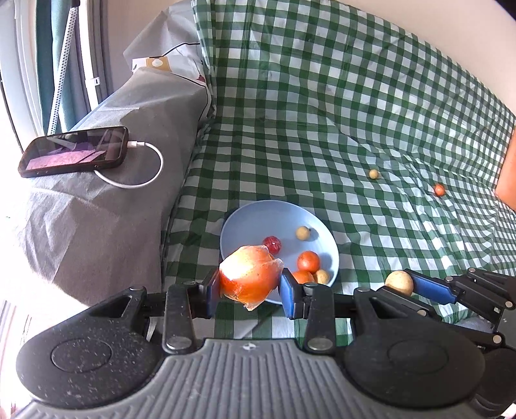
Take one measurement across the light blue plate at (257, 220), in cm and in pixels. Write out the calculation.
True size ~ 19.6 cm
Edges: (224, 223), (338, 251)
Size in the image = sqrt((338 - 224)**2 + (251 - 223)**2) = 117 px
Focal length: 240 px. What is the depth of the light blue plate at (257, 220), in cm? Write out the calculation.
Distance = focal length * true size / size in the image = 240 * 19.6 / 117 = 40.2 cm
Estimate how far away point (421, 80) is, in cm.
55.6
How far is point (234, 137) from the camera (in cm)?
59.7
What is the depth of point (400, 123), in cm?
64.9
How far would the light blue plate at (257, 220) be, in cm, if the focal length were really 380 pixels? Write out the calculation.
Distance = focal length * true size / size in the image = 380 * 19.6 / 117 = 63.7 cm
